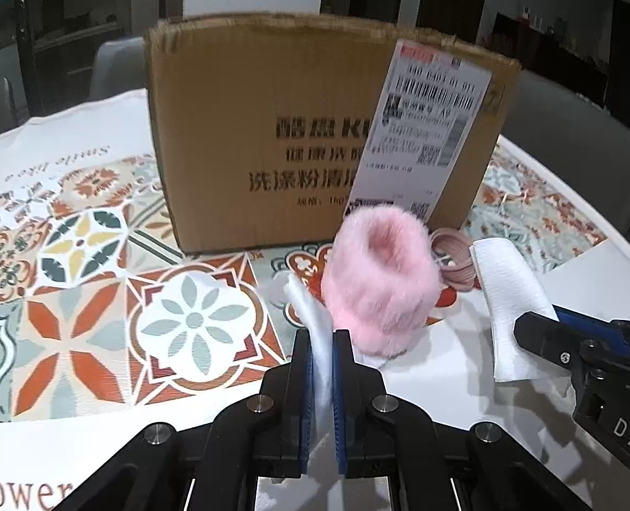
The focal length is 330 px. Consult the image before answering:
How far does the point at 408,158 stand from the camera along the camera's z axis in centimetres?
20.4

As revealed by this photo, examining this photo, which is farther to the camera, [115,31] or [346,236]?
[115,31]

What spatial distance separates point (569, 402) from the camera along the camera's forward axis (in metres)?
0.158

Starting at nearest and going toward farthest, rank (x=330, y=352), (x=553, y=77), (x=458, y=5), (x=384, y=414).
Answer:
1. (x=384, y=414)
2. (x=330, y=352)
3. (x=458, y=5)
4. (x=553, y=77)

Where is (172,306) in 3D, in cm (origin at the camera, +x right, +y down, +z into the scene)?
(-8.9, 3.2, 19.3)

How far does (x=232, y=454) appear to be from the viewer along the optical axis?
0.199ft

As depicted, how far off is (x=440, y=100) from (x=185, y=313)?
0.667 feet

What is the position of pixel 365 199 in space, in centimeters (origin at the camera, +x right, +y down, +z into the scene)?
(3.4, -3.8, 22.1)

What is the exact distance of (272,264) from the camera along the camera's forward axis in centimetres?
22.7

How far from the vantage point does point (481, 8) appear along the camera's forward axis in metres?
1.954

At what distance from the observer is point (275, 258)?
0.231 meters

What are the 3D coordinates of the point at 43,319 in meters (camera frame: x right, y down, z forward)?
(-0.186, 0.044, 0.169)

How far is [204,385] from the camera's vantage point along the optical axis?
0.524 feet

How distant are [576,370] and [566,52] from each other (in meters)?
4.040

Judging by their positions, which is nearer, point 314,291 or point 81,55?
point 314,291

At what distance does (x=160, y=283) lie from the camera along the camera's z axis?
0.205 meters

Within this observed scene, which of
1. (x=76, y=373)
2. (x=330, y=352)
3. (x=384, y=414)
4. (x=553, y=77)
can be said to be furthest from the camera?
(x=553, y=77)

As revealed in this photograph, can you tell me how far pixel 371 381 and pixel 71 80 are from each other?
357.5 cm

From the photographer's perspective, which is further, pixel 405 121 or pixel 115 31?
pixel 115 31

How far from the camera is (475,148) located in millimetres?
210

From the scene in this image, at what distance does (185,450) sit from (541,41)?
12.185 feet

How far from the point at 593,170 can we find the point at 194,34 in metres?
0.567

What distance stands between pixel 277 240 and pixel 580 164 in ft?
1.675
